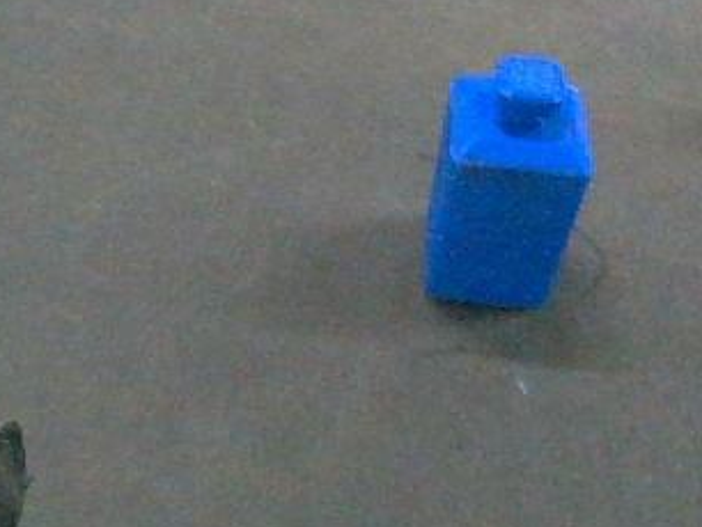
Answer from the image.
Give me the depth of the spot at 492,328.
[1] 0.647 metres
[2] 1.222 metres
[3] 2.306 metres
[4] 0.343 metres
[4] 0.343 metres
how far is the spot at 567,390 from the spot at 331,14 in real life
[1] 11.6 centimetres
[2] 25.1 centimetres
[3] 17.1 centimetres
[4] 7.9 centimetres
[2] 25.1 centimetres
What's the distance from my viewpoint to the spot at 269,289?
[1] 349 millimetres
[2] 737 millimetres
[1] 349 millimetres
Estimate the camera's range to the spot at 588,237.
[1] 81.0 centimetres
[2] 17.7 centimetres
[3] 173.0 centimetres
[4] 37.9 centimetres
[4] 37.9 centimetres
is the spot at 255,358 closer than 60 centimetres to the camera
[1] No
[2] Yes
[2] Yes
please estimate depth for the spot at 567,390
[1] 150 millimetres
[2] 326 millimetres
[2] 326 millimetres
